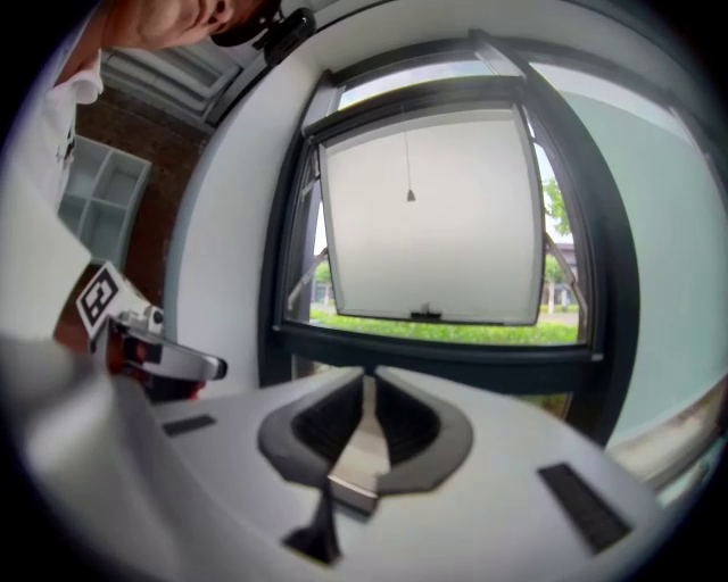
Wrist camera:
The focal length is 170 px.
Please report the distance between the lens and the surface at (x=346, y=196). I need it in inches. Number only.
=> 26.7
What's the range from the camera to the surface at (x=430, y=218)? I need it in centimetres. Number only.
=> 56.6
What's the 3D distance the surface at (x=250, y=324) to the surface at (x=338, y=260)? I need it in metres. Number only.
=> 0.444
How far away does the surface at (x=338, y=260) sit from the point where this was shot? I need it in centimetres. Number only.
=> 76.8
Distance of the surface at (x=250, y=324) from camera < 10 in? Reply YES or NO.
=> NO
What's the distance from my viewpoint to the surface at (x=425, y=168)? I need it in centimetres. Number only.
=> 52.6
